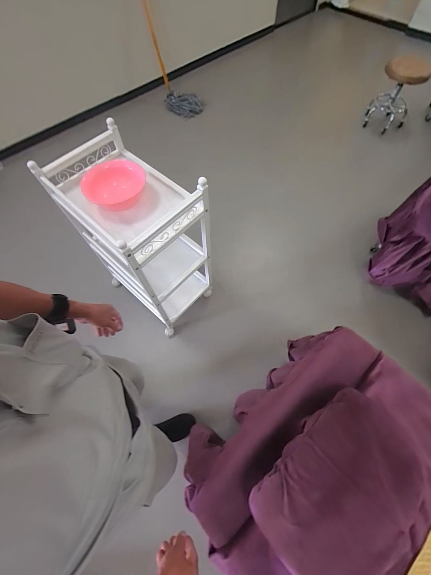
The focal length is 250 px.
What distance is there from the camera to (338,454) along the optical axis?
0.52m

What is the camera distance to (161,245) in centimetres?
83.7

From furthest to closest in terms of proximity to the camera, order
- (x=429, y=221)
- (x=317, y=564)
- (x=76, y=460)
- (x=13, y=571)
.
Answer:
(x=429, y=221), (x=317, y=564), (x=76, y=460), (x=13, y=571)

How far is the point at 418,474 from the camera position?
21.09 inches

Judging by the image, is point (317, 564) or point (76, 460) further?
point (317, 564)

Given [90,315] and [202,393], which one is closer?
[90,315]

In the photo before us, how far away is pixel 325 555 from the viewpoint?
0.47 meters

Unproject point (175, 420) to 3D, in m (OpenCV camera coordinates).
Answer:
(-0.196, 0.646, 1.200)

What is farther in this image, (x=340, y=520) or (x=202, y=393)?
(x=202, y=393)

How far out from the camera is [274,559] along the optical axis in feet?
1.70

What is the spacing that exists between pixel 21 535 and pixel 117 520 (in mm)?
958

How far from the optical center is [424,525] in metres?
0.55

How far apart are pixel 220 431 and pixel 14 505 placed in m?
1.13

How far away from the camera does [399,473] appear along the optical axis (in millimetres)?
516

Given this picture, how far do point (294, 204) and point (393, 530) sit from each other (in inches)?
63.16

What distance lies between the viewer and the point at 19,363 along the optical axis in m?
0.25

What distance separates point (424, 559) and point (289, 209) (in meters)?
1.61

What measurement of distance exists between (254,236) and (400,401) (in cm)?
133.5

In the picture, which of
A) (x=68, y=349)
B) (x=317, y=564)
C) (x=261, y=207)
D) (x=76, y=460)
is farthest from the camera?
(x=261, y=207)

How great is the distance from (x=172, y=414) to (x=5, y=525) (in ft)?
3.76

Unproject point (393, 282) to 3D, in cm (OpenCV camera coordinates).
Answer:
(106.0, -3.2, 146.9)

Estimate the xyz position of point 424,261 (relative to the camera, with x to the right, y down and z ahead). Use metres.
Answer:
(1.047, -0.132, 1.236)

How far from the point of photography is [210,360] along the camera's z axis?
4.650ft
